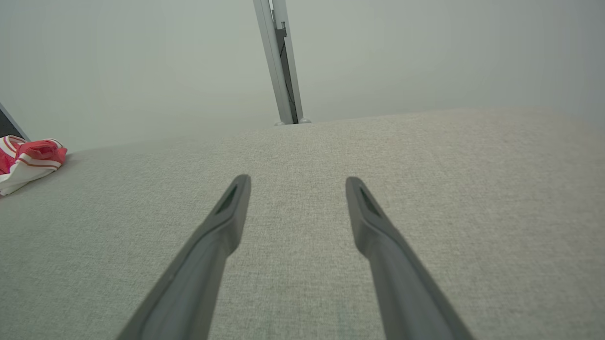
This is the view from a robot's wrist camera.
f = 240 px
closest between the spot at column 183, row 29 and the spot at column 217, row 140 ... the spot at column 217, row 140
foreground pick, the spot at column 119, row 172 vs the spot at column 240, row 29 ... the spot at column 119, row 172
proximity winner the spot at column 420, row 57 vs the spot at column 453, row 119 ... the spot at column 453, row 119
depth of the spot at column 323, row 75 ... 65.1 cm
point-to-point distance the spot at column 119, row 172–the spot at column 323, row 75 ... 51.5 cm
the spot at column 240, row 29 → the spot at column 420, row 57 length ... 45.9 cm
